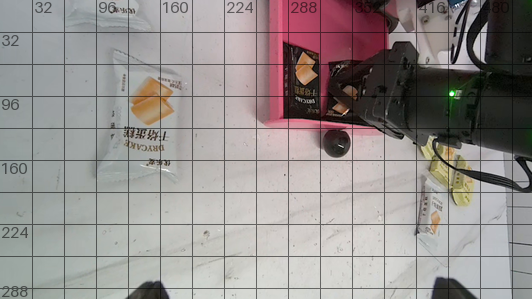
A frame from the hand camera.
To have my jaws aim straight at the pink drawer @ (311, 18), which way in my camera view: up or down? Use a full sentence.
Judging by the wrist camera, the tool tip reaches alignment with the pink drawer @ (311, 18) by moving up.
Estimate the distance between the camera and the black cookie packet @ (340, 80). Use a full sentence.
From the viewpoint of this photo, the black cookie packet @ (340, 80) is 0.284 m away.
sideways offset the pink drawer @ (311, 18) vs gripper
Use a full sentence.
For the fingers to line up with the pink drawer @ (311, 18), the hand should shift 0.026 m to the right.
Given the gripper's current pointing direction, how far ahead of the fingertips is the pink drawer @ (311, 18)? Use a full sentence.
In the pointing direction, the distance still to close between the jaws and the pink drawer @ (311, 18) is 0.258 m.
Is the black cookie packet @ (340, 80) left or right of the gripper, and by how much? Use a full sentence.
Relative to the jaws, the side-to-side position of the black cookie packet @ (340, 80) is 0.053 m to the right.
